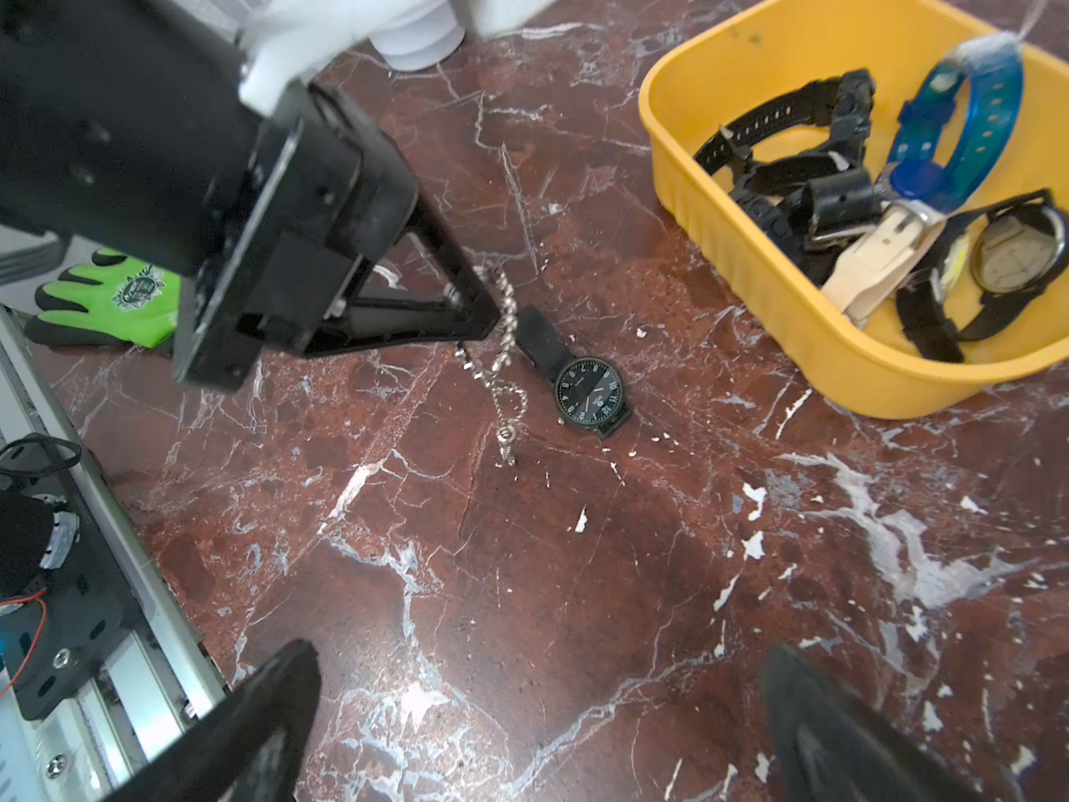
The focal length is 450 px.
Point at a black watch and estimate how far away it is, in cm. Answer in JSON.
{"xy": [584, 379], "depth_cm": 26.0}
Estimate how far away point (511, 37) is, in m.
0.447
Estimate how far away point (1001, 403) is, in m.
0.219
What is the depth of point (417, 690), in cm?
22.2
